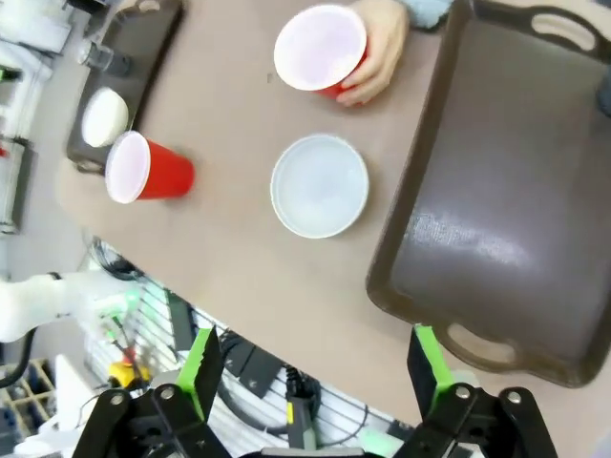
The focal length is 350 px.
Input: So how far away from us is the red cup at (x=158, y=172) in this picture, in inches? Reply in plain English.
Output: The red cup at (x=158, y=172) appears at a camera distance of 16.6in.
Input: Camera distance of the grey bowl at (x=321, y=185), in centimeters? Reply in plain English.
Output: Looking through the camera, the grey bowl at (x=321, y=185) is about 40.8cm away.
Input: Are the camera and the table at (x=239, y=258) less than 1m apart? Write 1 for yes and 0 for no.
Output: 1
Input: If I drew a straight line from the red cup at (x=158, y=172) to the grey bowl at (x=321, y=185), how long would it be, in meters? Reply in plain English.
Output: The grey bowl at (x=321, y=185) lies at a distance from the red cup at (x=158, y=172) of about 0.214m.
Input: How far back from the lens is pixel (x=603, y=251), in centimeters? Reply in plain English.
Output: Looking through the camera, pixel (x=603, y=251) is about 27.0cm away.
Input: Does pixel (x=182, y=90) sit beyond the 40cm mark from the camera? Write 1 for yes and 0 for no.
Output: 1
